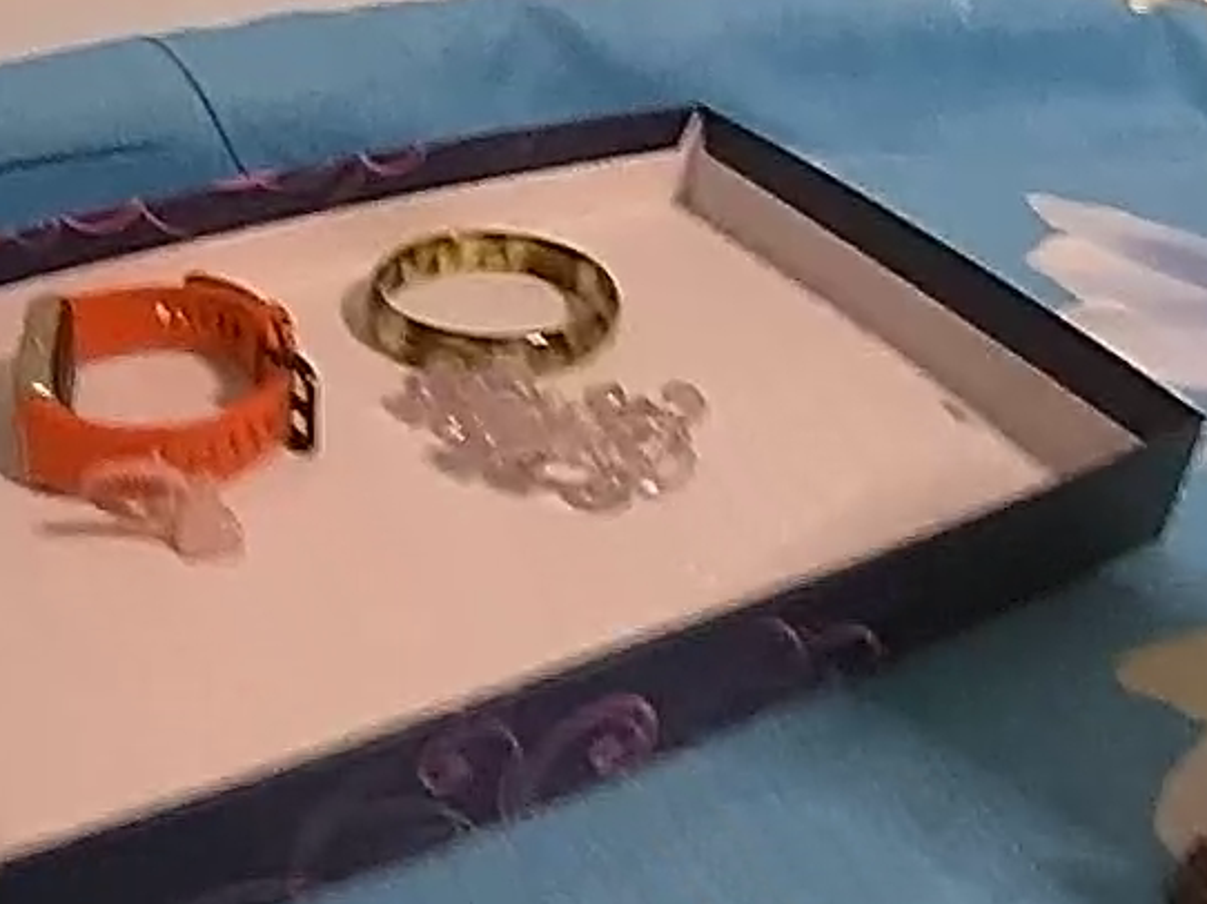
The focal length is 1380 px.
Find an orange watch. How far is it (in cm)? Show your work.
Pixel: (230, 323)
Endpoints: (15, 393), (312, 370)
Span in pixels = √((312 - 15)² + (393 - 370)²) = 298 px
Real span ≈ 6.1 cm
Distance from the camera = focal length · real span / span in pixels = 1380 · 6.1 / 298 = 28.2 cm
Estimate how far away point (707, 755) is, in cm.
22.6
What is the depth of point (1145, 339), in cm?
34.2
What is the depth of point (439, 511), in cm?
27.3
